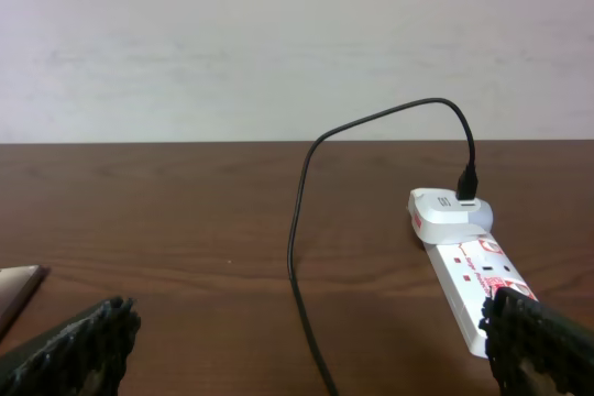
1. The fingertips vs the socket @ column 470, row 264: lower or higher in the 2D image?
Lower.
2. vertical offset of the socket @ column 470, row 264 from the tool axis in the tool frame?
Down 0.115 metres.
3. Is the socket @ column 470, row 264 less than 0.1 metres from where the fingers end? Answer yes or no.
No.
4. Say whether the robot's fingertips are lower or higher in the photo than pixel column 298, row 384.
Higher.
